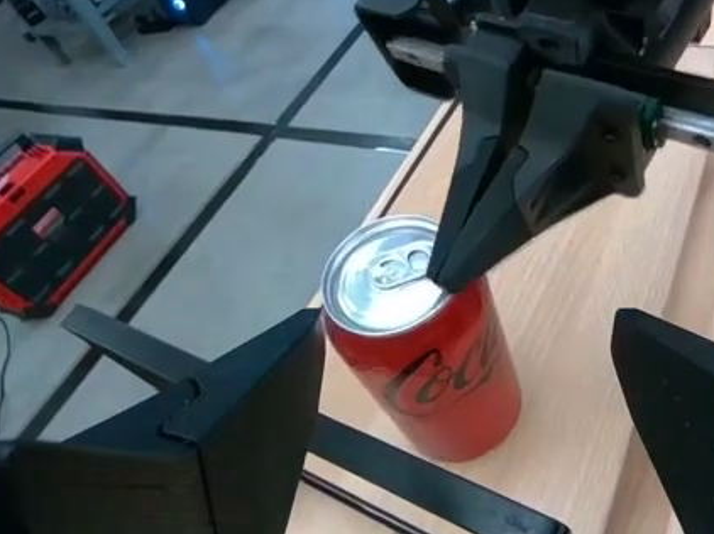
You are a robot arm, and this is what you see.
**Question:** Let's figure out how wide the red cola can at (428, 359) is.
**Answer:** roughly 6.1 cm

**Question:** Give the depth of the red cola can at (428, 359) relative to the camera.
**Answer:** roughly 19.5 cm

